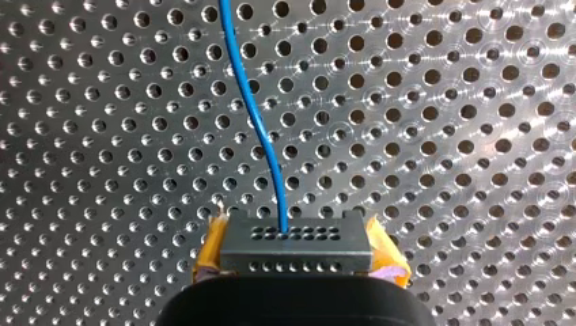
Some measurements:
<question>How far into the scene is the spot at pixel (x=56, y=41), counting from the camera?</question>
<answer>0.245 m</answer>
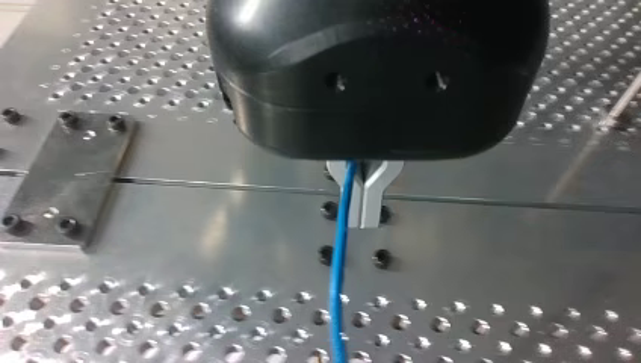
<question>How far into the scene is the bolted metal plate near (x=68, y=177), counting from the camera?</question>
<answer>0.271 m</answer>
